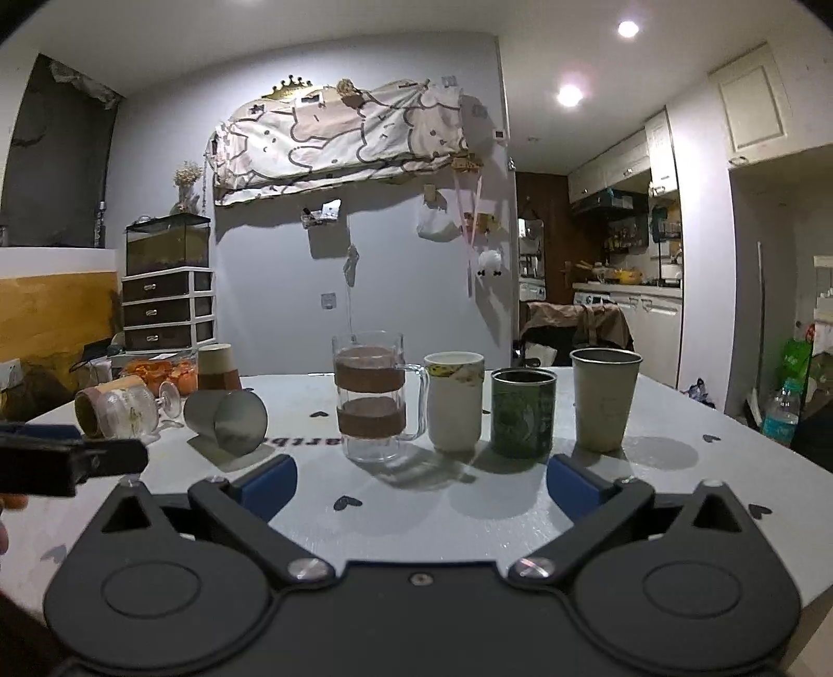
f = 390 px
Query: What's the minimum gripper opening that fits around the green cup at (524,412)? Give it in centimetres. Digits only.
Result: 6.5
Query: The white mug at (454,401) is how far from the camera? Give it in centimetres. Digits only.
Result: 38.9
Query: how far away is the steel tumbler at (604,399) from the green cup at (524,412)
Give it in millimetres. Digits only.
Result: 87
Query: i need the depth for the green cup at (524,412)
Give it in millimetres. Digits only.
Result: 379
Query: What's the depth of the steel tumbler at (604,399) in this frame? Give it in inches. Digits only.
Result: 14.5
